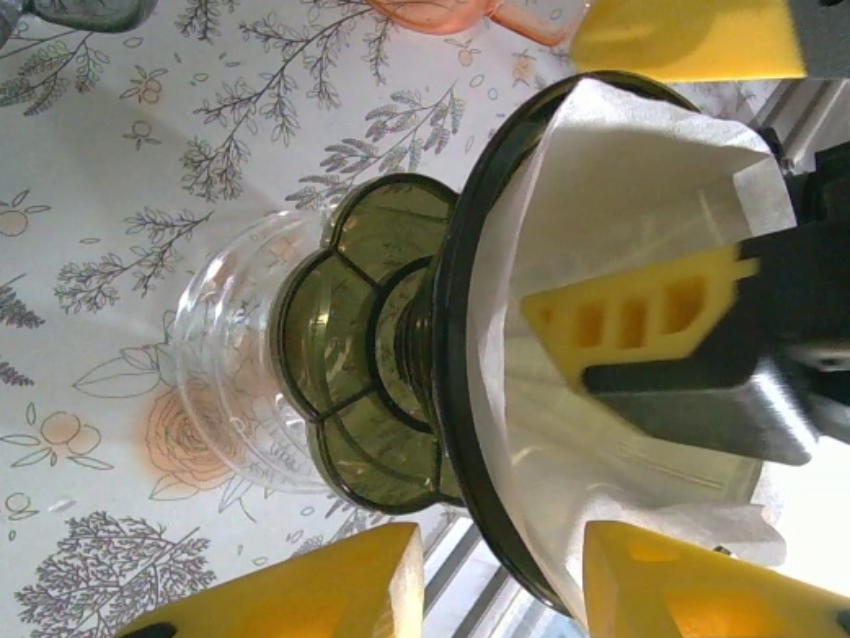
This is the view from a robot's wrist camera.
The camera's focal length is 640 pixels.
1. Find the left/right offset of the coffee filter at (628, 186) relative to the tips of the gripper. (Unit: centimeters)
right by 2.4
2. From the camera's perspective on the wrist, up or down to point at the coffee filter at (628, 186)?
up
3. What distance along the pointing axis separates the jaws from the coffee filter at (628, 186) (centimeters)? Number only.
4.9
